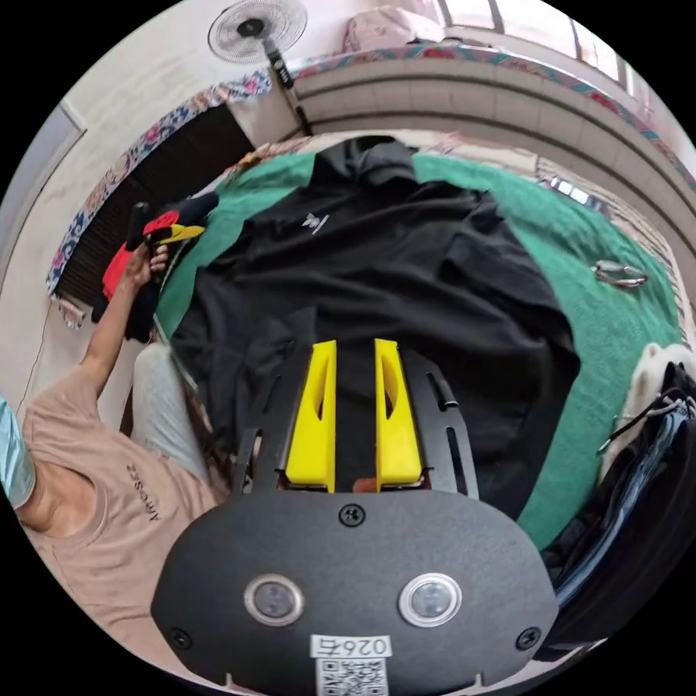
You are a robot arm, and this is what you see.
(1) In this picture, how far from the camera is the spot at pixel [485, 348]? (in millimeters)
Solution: That's 241 millimeters.
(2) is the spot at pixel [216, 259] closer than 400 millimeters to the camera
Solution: no
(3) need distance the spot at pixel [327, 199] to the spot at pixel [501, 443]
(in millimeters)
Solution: Just about 562 millimeters.
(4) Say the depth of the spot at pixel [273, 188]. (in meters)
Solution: The camera is 0.603 meters from the spot at pixel [273, 188].
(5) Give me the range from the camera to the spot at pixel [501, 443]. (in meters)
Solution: The depth is 0.208 meters.
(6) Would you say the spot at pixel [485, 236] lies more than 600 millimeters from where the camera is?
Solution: no
